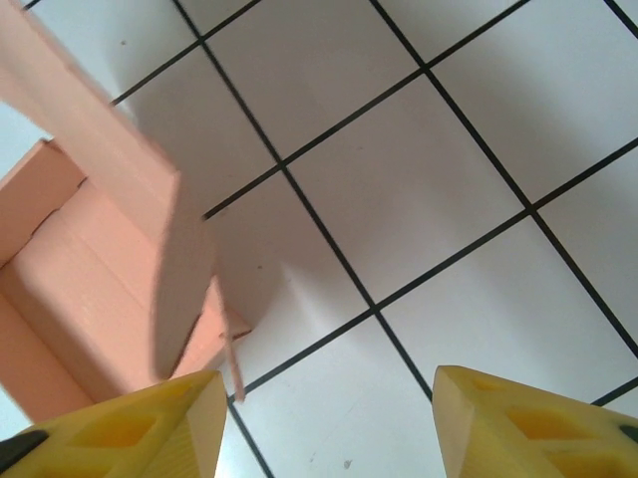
Depth check: is the spot at (467,458) in front of the spot at (223,133) from the camera's point of view?

yes

Identify the one closer to the camera: the spot at (51,239) or the spot at (393,417).

the spot at (393,417)

distance from camera to the spot at (527,29)?

22.0 centimeters

At what distance from the camera does the spot at (439,164) appear?

22.1 centimeters

Straight-line distance, the spot at (467,458) to the spot at (51,239)?

27.1 centimeters

How far away from the viewer does the spot at (347,443) sit?

21.5 centimeters

